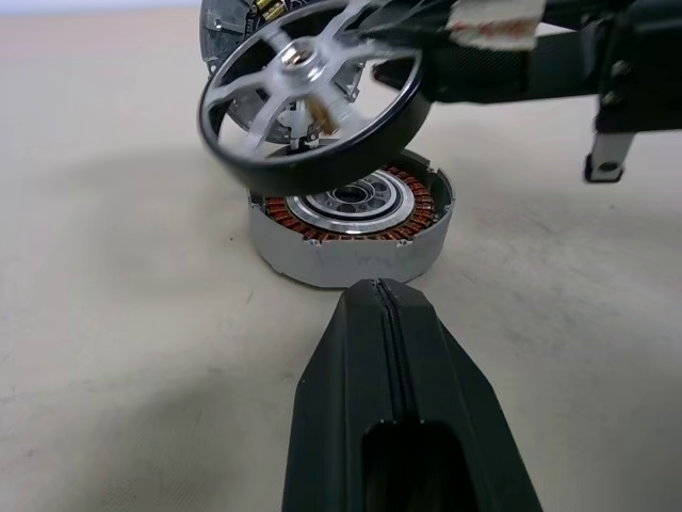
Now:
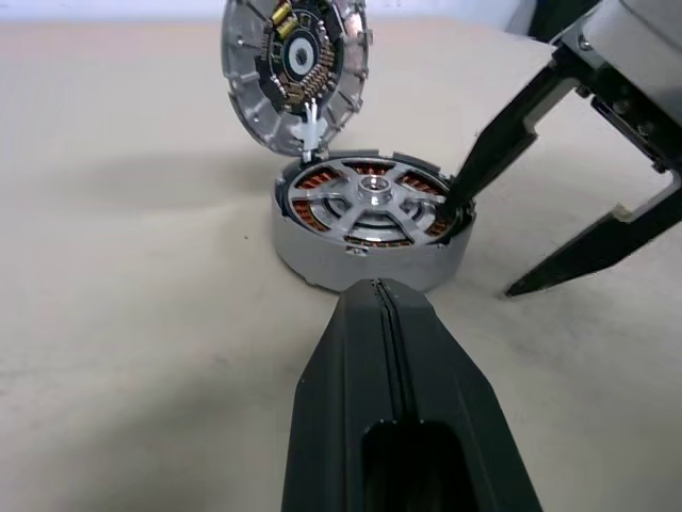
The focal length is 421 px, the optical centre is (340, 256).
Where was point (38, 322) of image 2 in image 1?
[16, 289]
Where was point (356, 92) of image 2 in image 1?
[353, 81]
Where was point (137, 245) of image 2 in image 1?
[124, 224]
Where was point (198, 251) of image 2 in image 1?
[179, 232]
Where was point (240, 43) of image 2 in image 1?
[219, 27]
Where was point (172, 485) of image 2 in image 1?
[95, 452]
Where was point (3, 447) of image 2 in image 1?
out of view
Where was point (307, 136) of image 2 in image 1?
[295, 123]
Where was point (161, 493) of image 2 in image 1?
[83, 458]
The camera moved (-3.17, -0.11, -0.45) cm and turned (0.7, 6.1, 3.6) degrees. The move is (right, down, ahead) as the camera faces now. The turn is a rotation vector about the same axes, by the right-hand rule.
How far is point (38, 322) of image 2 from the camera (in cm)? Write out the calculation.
Same point in image 1: (16, 289)
Lens distortion: small
Corrected for the turn = (16, 289) rotated by (-0.7, -6.1, -3.6) degrees = (-59, 321)
Shift in x = -59 - 38 = -97 px
Pixels from centre = -59 - 340 = -399 px
Depth = (focal length * move right - pixels from centre * move ahead) / shift = (421 * (-3.17) - (-399) * (-0.45)) / (-97) = (-1334.57 - 179.55) / (-97) = -1514.12 / (-97) = 15.6 cm
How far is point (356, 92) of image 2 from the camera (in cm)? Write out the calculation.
Same point in image 1: (353, 81)
Lens distortion: small
Corrected for the turn = (353, 81) rotated by (-0.7, -6.1, -3.6) degrees = (297, 87)
Shift in x = 297 - 356 = -59 px
Pixels from centre = 297 - 340 = -43 px
Depth = (focal length * move right - pixels from centre * move ahead) / shift = (421 * (-3.17) - (-43) * (-0.45)) / (-59) = (-1334.57 - 19.35) / (-59) = -1353.92 / (-59) = 22.9 cm
